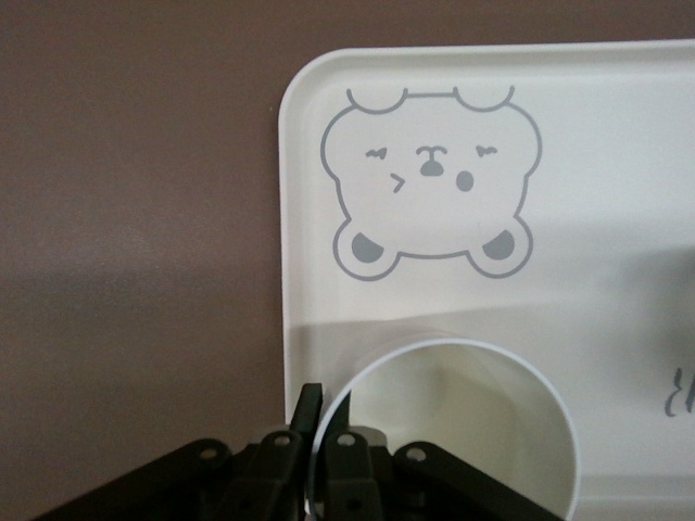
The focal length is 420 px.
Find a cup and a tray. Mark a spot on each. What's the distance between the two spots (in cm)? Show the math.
Cup: pixel (457, 393), depth ≈ 19.5 cm
Tray: pixel (491, 194), depth ≈ 19.8 cm
Offset across the image ≈ 9.4 cm
Depth offset = 19.8 − 19.5 = 0.3 cm
Distance = √(offset across the image² + depth offset²) = √(9.4² + 0.3²) = 9.4 cm
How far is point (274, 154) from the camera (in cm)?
20.2
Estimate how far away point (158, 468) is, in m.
0.104
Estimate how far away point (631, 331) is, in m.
0.198
